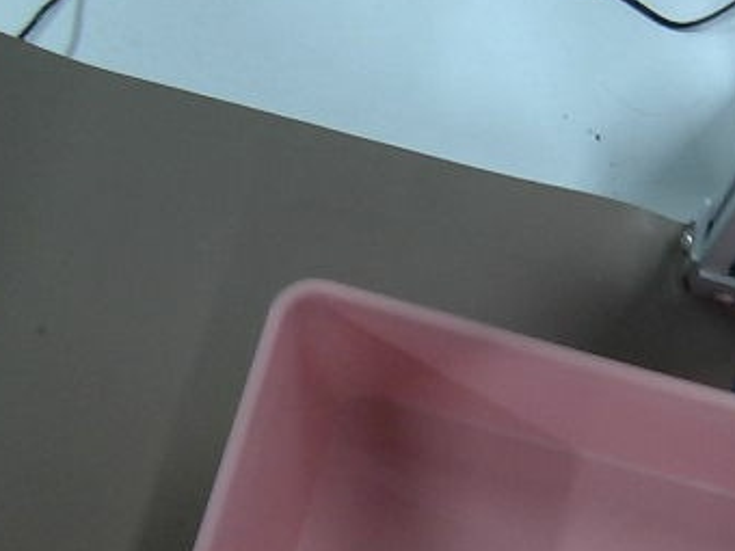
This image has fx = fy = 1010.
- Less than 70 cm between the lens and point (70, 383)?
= Yes.
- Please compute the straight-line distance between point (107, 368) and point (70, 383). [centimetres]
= 1.5
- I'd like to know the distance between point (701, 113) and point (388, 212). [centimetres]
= 22.3
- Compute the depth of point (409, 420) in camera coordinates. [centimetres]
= 39.5
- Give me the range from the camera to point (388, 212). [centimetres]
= 42.6
